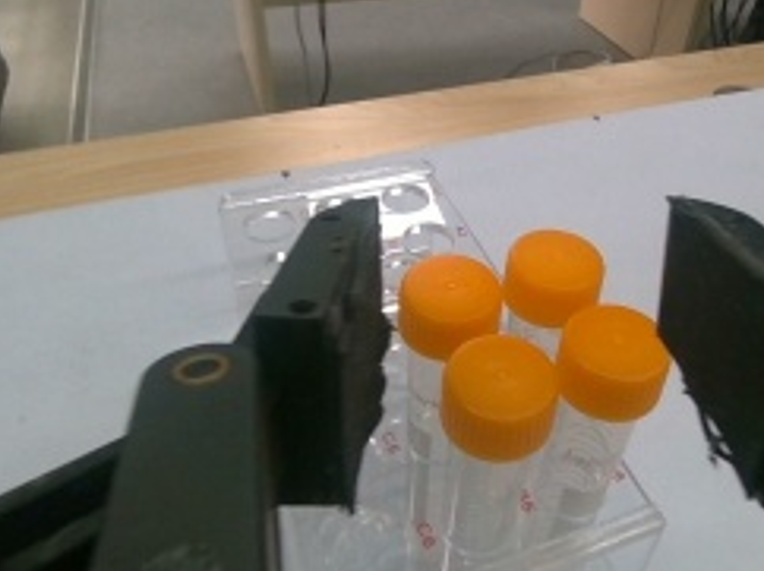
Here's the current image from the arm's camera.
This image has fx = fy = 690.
Query: Ignore everything else; how wide is the orange cap @ <497, 386>? Give it in millimeters. Roughly is fine. Tell me briefly.
Result: Somewhere near 20 millimetres.
Query: How far into the scene is the orange cap @ <497, 386>, counting from the camera? Give it in millimeters. Roughly is fine. Tell me briefly.
Result: Somewhere near 119 millimetres.
